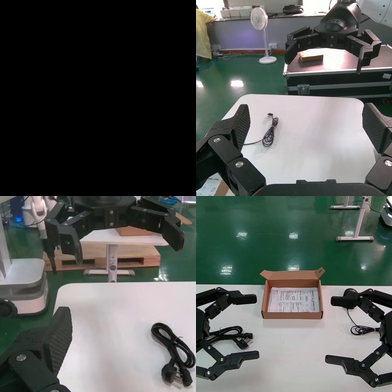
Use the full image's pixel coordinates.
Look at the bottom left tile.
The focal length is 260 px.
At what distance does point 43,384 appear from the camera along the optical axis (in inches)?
3.50

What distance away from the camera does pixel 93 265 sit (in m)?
2.241

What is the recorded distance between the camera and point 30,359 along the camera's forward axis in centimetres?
10.3

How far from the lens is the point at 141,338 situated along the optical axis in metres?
0.613
